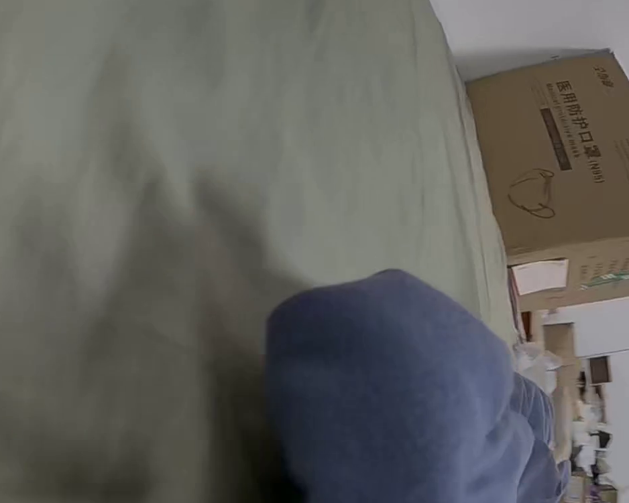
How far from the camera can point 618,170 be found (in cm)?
71.7

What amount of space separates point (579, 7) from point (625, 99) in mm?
285

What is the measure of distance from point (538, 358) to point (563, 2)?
3.146ft

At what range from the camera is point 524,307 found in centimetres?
111.4

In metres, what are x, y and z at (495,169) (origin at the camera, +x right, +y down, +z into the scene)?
(0.457, -0.227, 0.900)

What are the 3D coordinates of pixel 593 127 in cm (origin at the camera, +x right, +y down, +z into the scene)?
(70.4, -35.9, 79.1)

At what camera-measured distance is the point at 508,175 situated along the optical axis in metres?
0.88

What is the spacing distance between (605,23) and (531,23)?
23.1 centimetres

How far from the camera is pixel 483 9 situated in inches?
32.29

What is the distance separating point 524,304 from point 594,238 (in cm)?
43.7

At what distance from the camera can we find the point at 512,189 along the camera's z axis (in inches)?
33.68

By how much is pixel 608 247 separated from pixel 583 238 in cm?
7.9

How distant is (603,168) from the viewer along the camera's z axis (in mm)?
741

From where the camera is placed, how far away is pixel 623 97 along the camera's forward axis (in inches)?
30.19

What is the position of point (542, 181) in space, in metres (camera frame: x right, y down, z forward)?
(0.549, -0.193, 0.820)

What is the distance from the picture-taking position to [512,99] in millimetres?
951

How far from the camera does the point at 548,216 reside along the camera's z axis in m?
0.78

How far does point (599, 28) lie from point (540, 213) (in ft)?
2.07
